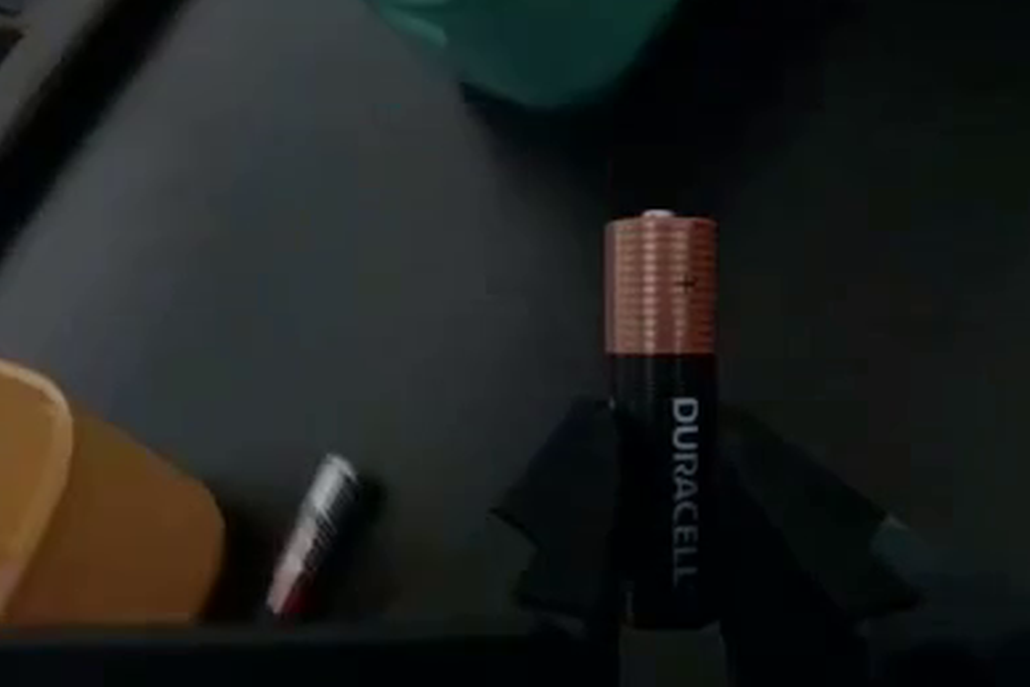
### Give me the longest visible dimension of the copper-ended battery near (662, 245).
4.6 cm

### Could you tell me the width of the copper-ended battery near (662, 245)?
1.1 cm

